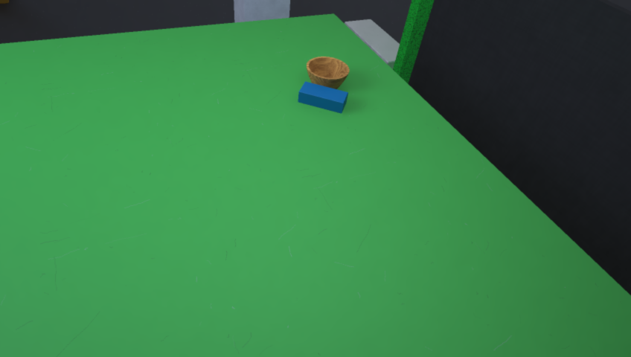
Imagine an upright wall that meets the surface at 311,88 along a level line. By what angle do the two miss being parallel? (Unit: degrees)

90

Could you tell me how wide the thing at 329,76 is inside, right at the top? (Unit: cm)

7.1

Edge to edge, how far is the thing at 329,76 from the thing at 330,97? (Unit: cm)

0.8

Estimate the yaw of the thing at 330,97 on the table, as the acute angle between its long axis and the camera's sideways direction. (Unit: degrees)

17

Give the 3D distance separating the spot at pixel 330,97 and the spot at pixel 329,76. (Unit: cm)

10.4

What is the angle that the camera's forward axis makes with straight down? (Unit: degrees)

45

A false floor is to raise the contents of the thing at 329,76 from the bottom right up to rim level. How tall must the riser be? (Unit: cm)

3.1

